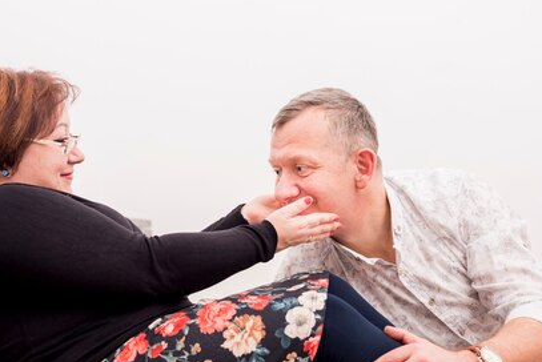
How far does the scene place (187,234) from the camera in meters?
1.18

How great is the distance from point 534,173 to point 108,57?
5.57ft

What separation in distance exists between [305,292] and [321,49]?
1701mm

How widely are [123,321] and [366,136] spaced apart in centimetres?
77

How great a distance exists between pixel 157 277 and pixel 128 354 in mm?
139

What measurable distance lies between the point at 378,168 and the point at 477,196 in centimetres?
24

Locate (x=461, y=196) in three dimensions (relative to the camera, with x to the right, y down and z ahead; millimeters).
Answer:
(448, 37, 1598)

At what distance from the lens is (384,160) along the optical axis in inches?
107

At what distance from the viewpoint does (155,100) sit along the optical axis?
2.51m

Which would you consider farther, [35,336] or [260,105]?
[260,105]

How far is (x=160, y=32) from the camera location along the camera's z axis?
2.53m

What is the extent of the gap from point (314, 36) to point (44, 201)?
5.81 feet

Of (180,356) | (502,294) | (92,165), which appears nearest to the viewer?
(180,356)

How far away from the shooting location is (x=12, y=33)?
2145mm

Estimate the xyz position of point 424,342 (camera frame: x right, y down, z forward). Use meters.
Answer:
(0.27, 0.28, 1.16)

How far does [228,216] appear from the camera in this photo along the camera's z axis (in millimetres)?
1673

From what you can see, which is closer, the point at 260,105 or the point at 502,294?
the point at 502,294

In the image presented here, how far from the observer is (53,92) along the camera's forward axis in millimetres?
1393

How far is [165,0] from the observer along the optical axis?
8.32 feet

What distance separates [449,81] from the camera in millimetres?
2739

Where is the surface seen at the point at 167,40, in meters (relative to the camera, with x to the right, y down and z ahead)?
(-0.39, -0.53, 2.54)

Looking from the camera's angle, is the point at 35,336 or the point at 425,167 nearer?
the point at 35,336

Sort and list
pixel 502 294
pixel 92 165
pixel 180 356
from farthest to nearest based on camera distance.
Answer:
pixel 92 165 → pixel 502 294 → pixel 180 356
